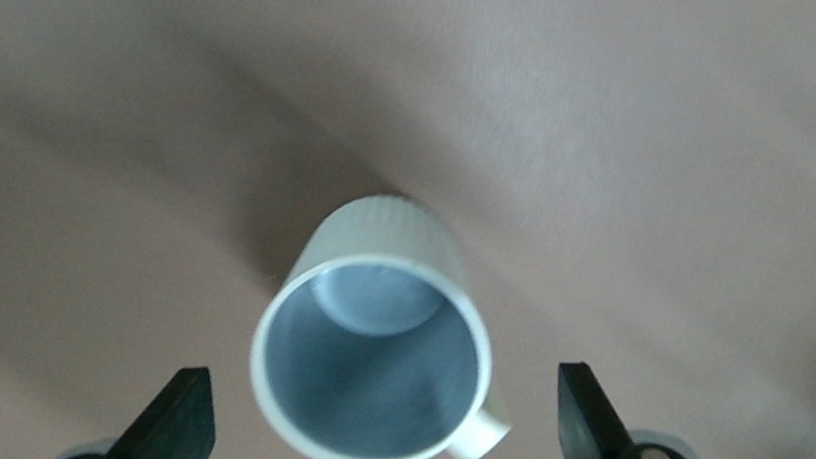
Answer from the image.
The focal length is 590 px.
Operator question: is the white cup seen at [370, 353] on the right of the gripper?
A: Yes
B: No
B
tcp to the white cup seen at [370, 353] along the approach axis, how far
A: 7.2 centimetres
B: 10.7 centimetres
B
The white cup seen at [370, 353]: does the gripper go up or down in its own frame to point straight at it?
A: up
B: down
B
